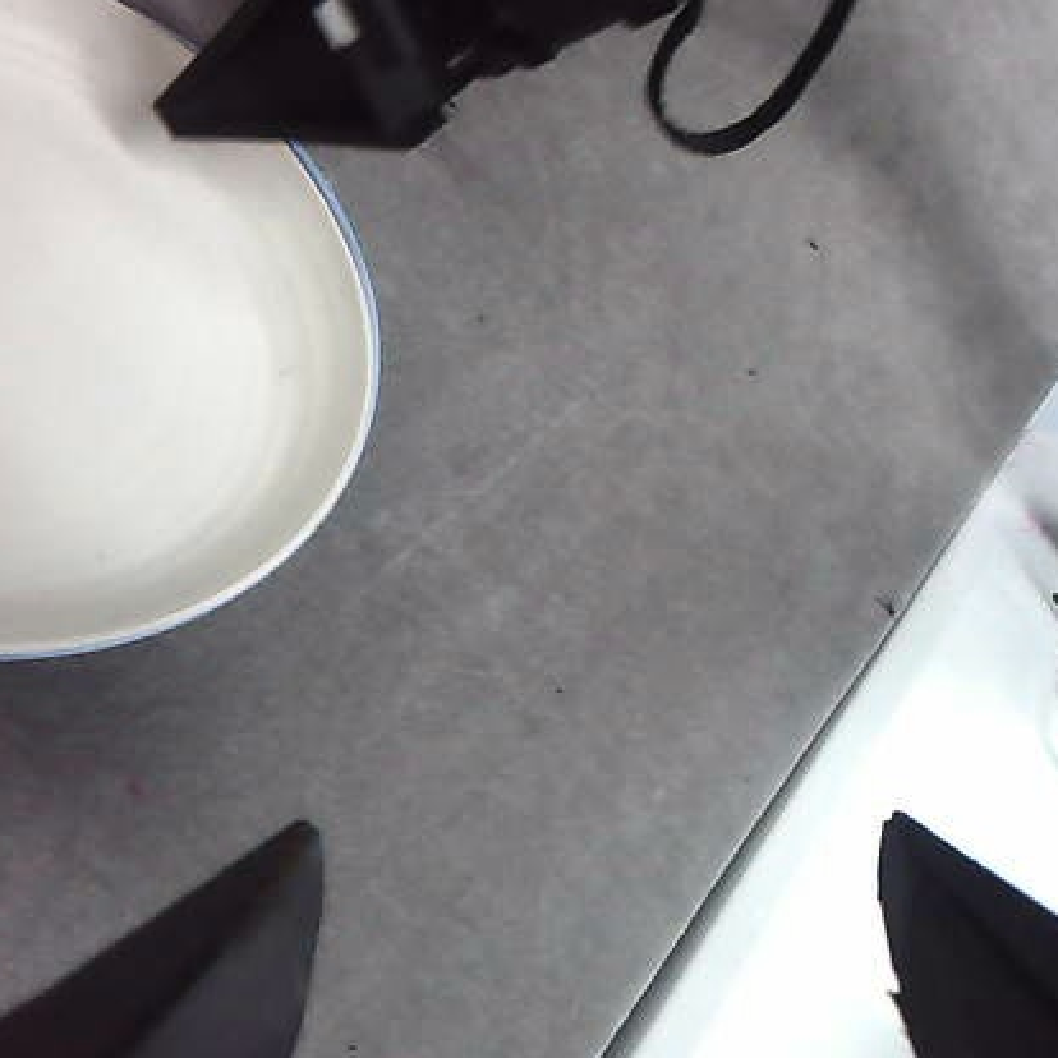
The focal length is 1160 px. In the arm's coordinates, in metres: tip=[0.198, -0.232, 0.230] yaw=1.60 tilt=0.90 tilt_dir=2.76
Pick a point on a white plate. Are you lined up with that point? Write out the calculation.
White plate: pixel (24, 366)
Where the gripper would land if it went straight down: (243, 1011)
Offset right in the image ≈ -0.080 m
Offset up in the image ≈ 0.153 m
Image right, in the arm's axes = (cos(yaw), sin(yaw)) = (cos(1.60), sin(1.60)) = (-0.029, 1.000)
Image up, in the arm's axes = (-sin(yaw), cos(yaw)) = (-1.000, -0.029)
Move = offset right × image right + offset up × image up = -0.080 × (-0.029, 1.000) + 0.153 × (-1.000, -0.029) = (-0.151, -0.084) m
Goal = tip + move = (0.198, -0.232) + (-0.151, -0.084) = (0.047, -0.316) m
Length of the move = √((-0.151)² + (-0.084)²) = 0.173 m
Lined up (within 0.02 m)? 0.173 ≥ 0.02, so no
